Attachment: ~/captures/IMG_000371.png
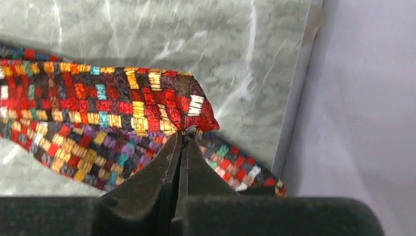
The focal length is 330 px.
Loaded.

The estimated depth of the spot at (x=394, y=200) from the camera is 5.7 in.
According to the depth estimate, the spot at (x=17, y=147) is 9.0 in from the camera.
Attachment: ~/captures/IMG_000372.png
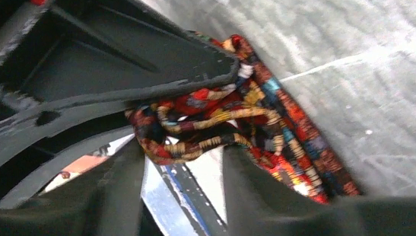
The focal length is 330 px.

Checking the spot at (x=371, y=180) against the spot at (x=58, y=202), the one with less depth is the spot at (x=58, y=202).
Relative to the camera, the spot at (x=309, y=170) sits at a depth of 5.5 in.
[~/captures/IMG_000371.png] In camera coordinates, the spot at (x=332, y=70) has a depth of 8.3 in.
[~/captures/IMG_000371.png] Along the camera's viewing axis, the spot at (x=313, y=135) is 9.0 in out.
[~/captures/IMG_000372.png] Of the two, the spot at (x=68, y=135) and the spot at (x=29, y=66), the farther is the spot at (x=68, y=135).
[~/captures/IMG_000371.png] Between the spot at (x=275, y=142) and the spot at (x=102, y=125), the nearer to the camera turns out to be the spot at (x=102, y=125).
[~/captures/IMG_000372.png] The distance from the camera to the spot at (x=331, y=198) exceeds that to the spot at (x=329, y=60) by 1.3 in.
